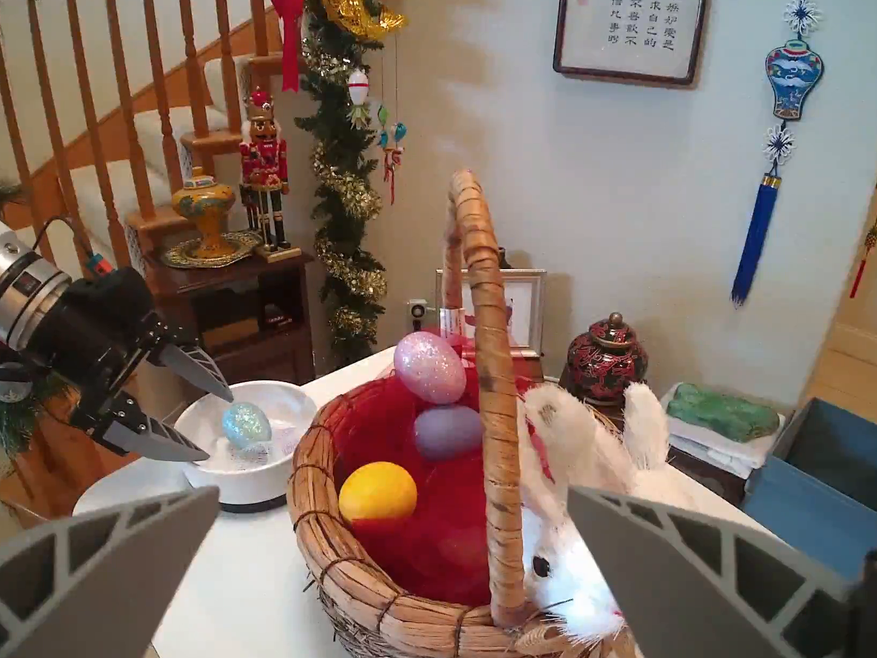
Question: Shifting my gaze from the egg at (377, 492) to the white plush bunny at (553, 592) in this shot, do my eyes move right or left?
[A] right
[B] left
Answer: A

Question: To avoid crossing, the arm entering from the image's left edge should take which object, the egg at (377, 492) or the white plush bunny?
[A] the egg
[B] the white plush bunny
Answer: A

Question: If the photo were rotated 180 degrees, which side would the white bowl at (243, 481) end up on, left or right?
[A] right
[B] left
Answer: A

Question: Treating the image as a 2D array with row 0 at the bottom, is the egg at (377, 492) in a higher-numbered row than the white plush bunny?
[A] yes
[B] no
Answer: A

